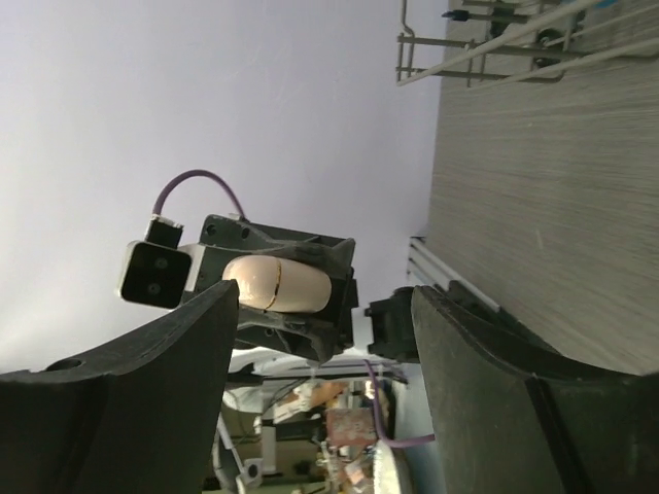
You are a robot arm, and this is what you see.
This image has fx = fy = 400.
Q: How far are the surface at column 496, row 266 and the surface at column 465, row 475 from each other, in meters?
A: Roughly 0.446 meters
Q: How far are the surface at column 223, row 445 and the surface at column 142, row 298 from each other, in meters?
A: Roughly 0.534 meters
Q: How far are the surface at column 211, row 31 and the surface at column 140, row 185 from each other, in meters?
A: Roughly 0.289 meters
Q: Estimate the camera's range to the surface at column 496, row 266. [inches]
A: Roughly 19.7 inches
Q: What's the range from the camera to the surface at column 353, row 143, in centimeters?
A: Roughly 74.2 centimeters
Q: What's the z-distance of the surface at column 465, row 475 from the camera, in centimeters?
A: Roughly 9.1 centimeters
